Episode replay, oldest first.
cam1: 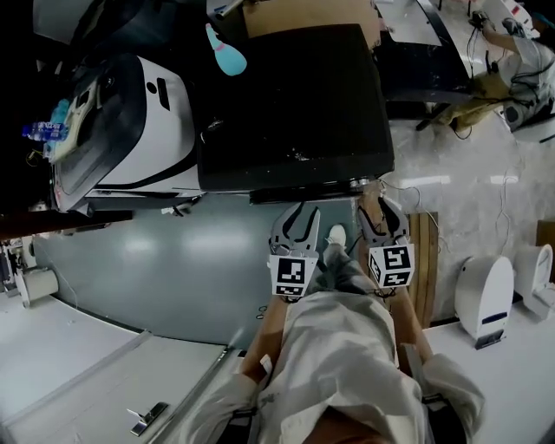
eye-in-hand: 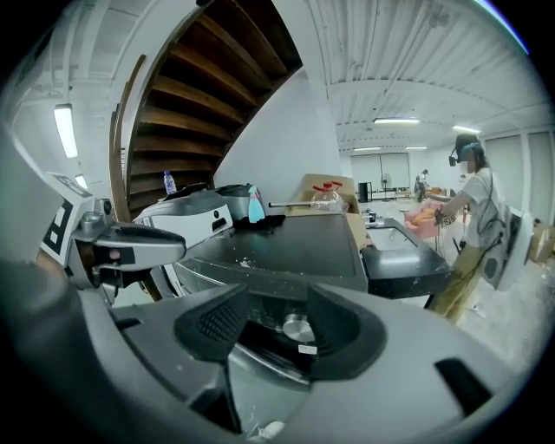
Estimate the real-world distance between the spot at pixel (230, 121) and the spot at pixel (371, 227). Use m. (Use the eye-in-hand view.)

1.99 meters

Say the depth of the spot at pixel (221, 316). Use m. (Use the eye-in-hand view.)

0.06 meters

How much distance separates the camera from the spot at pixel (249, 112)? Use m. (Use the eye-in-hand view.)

1.42 meters

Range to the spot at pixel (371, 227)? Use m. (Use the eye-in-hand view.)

1.10 meters

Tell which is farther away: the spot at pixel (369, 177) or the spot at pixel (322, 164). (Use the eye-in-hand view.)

The spot at pixel (369, 177)

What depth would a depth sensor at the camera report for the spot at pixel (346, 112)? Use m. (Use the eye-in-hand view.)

2.46 meters

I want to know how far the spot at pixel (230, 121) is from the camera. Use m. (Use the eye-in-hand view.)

1.36 meters

